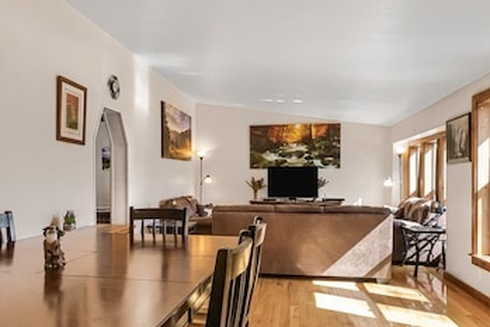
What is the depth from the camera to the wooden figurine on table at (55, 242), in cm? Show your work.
Edge pixels: (53, 216), (57, 269)
Physical size parallel to the image plane ~ 20.2 cm
Apparent size = sqrt((57 - 53)**2 + (269 - 216)**2) = 53 px
Focal length ~ 420 px
Depth = focal length * physical size / apparent size = 420 * 20.2 / 53 = 160.1 cm
